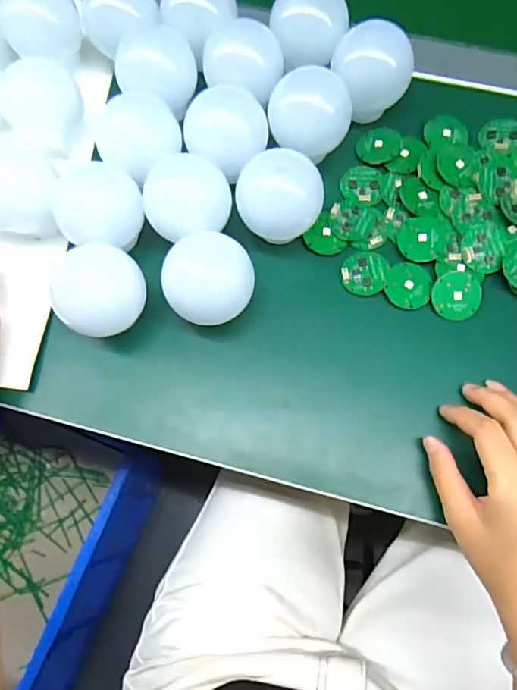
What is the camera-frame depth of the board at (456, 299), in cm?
36.1
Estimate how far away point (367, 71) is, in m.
0.36
